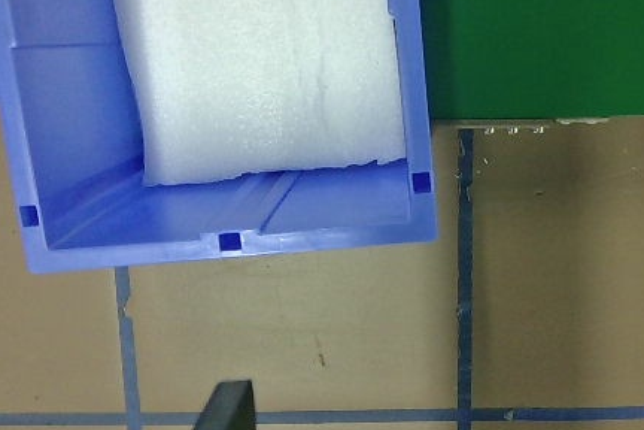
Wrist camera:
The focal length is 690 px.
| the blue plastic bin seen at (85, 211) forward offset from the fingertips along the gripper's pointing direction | 208 millimeters. |
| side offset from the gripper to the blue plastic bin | 185 millimeters to the left. |
